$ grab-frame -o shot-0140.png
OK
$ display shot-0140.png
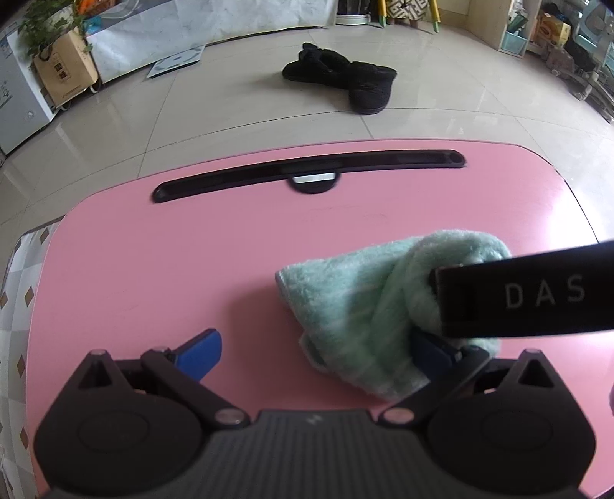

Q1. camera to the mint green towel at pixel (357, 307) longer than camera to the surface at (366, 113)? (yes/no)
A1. No

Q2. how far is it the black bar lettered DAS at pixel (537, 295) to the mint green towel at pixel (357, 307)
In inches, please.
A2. About 3.5 inches, straight-line.

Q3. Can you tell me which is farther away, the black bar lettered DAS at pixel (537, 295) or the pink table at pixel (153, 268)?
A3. The pink table is further away.

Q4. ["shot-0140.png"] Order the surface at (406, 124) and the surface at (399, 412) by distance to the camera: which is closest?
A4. I'd say the surface at (399, 412).

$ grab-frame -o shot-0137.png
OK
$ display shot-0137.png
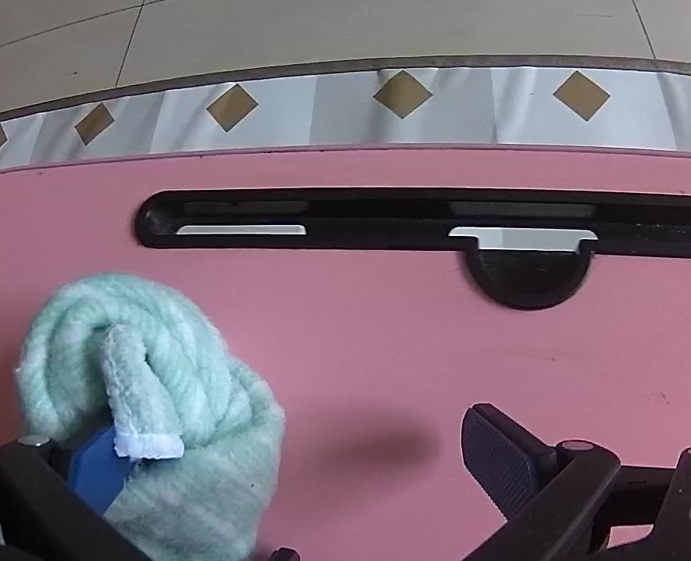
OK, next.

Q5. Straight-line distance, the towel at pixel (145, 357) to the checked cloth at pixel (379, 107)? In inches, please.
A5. I'd say 17.7 inches.

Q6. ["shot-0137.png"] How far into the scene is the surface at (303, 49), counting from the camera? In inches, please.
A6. Depth: 23.0 inches.

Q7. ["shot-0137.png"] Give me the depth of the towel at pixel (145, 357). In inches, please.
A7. Its depth is about 4.7 inches.

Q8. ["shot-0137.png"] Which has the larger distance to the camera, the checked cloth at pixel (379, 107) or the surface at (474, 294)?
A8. The checked cloth at pixel (379, 107) is farther.

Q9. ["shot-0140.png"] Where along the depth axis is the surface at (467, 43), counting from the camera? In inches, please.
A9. 42.3 inches or so.

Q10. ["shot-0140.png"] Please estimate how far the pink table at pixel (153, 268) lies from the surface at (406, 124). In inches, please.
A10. Looks like 27.7 inches.

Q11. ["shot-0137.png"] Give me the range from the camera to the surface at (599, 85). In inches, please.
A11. Looks like 19.5 inches.

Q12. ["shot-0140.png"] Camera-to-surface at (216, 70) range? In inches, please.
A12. The camera is 34.0 inches from the surface at (216, 70).

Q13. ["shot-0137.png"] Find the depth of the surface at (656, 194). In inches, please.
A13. About 7.1 inches.

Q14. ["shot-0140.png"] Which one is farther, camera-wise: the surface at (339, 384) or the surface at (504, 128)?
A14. I'd go with the surface at (504, 128).

